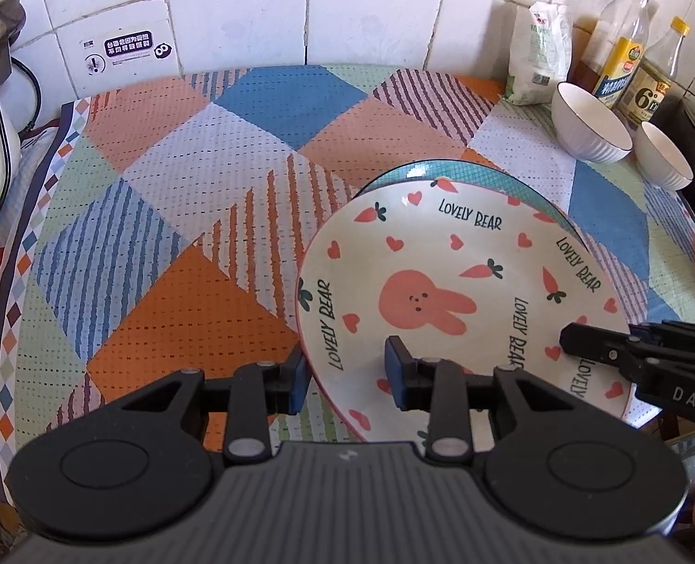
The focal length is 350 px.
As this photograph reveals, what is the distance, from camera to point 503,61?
36.8cm

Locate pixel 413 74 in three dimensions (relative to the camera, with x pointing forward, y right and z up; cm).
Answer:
(36.4, 8.2, 25.1)

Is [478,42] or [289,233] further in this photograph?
[478,42]

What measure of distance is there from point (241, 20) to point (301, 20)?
6.7 centimetres

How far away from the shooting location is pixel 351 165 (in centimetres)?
28.8

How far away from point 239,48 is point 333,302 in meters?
0.334

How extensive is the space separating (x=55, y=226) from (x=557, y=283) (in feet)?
1.341

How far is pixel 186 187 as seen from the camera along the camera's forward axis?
263mm

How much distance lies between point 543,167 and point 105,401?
0.450m

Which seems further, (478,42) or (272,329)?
(478,42)

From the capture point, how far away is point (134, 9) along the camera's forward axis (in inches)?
9.08

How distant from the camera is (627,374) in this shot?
0.436 feet

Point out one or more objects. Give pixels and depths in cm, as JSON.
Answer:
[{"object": "cream ceramic rabbit-print plate", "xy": [454, 285], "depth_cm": 19.7}, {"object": "patchwork table mat", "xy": [193, 174], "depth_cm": 27.0}]

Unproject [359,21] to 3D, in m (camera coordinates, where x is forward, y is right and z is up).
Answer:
(0.311, 0.014, 0.293)

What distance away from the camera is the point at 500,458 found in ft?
0.182

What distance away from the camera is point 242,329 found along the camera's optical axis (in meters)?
0.216

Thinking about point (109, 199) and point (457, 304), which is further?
point (109, 199)

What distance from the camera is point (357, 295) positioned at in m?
0.178
